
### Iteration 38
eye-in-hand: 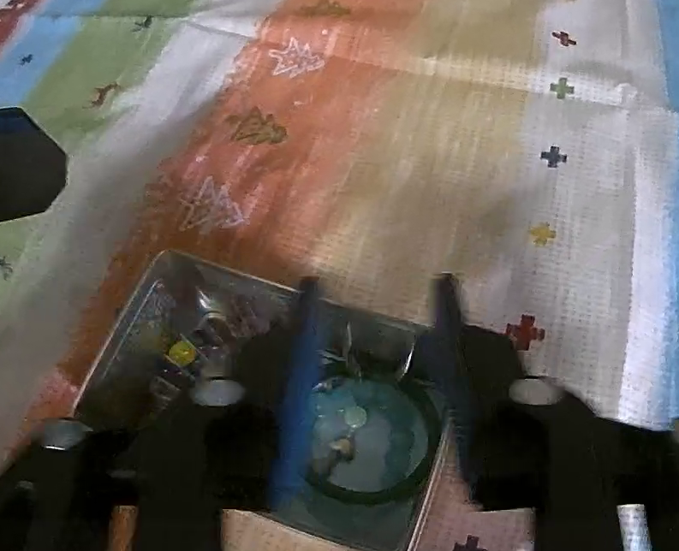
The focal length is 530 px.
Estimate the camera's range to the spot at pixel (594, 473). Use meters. 0.065 metres
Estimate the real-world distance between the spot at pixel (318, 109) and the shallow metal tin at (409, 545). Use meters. 0.273 metres
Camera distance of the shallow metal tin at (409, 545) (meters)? 0.159 metres
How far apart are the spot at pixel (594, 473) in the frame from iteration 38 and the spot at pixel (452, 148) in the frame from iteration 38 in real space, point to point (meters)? 0.274 metres

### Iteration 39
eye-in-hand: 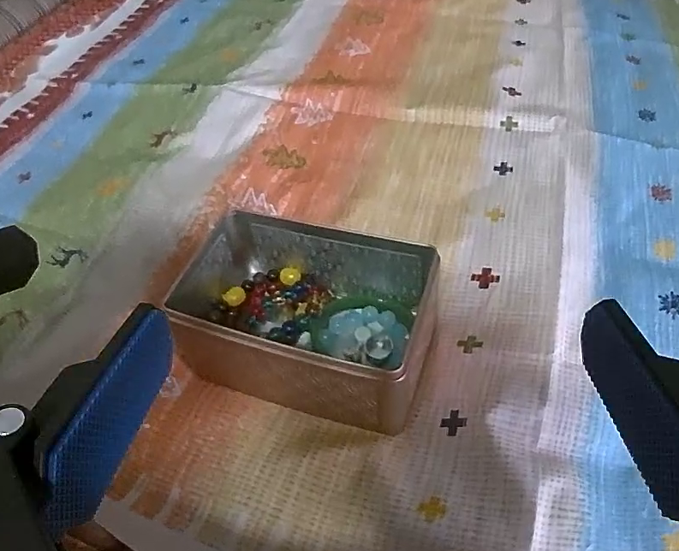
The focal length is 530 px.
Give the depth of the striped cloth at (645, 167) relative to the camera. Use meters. 0.398 metres
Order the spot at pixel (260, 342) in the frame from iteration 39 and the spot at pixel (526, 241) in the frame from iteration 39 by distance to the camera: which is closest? the spot at pixel (260, 342) in the frame from iteration 39
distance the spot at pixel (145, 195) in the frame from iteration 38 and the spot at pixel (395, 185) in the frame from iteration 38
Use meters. 0.155 metres
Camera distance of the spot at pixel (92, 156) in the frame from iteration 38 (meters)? 0.335 metres
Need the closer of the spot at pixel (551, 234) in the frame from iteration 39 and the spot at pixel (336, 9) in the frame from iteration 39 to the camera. the spot at pixel (551, 234) in the frame from iteration 39
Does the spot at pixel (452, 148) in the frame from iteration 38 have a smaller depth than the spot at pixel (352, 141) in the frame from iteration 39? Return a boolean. true
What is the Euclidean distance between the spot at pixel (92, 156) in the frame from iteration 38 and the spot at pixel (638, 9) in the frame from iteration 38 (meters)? 0.450 metres
